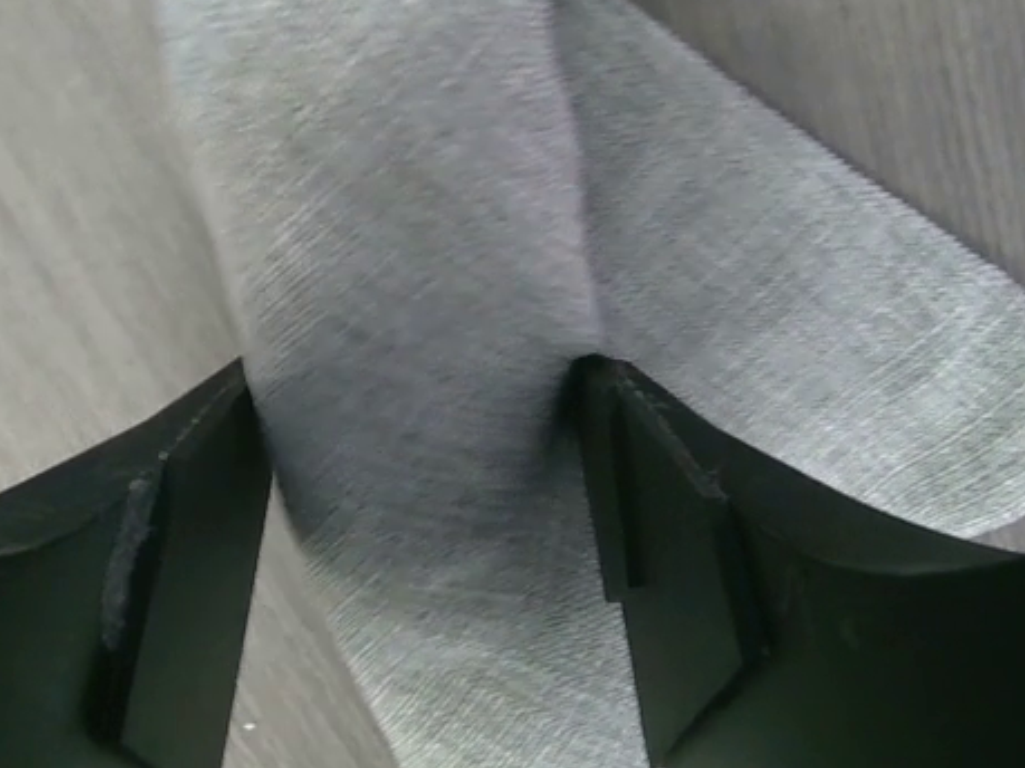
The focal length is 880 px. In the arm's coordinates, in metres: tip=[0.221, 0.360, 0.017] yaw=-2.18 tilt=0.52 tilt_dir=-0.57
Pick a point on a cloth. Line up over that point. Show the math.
Cloth: at (472, 175)
Going straight down, the gripper lands at: (431, 379)
Gap right in the image ≈ 0.007 m
Gap up in the image ≈ 0.038 m
Image right, in the arm's axes = (cos(yaw), sin(yaw)) = (cos(-2.18), sin(-2.18)) = (-0.572, -0.820)
Image up, in the arm's axes = (-sin(yaw), cos(yaw)) = (0.820, -0.572)
Move = gap right · image right + gap up · image up = 0.007 · (-0.572, -0.820) + 0.038 · (0.820, -0.572) = (0.027, -0.027) m
Target = tip + move = (0.221, 0.360) + (0.027, -0.027) = (0.248, 0.333) m
Length of the move = √(0.027² + (-0.027)²) = 0.038 m
Lined up already (within 0.02 m)? 0.038 ≥ 0.02, so no
